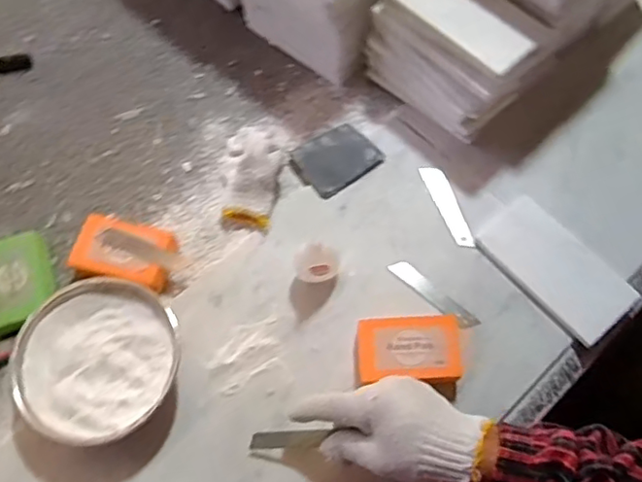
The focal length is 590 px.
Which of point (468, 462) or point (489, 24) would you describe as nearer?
point (468, 462)

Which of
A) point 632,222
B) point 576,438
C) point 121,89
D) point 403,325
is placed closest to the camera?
point 576,438

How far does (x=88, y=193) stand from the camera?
66.9 cm

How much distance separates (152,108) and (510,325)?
1.557 ft

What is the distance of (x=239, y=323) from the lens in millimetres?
588

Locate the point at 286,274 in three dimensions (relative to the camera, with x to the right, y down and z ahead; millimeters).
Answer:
(-35, 35, 607)

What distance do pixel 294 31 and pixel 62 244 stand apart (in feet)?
1.168

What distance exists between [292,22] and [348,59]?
0.258 ft

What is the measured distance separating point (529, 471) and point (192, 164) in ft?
1.543

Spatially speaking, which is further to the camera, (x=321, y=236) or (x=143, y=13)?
(x=143, y=13)

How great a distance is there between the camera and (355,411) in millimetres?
458

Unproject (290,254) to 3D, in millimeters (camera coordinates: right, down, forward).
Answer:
(-31, 14, 616)

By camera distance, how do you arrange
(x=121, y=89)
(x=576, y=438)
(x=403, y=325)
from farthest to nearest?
(x=121, y=89) > (x=403, y=325) > (x=576, y=438)

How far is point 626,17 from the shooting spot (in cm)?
73.1

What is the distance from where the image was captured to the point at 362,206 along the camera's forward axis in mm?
638

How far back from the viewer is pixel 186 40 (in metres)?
0.752

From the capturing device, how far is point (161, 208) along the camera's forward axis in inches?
25.95

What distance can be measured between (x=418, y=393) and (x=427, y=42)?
344 millimetres

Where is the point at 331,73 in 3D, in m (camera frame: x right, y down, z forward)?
(0.013, -0.197, 0.707)

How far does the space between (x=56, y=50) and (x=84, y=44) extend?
34 mm

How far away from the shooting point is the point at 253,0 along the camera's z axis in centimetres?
71.9

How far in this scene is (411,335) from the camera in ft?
1.784
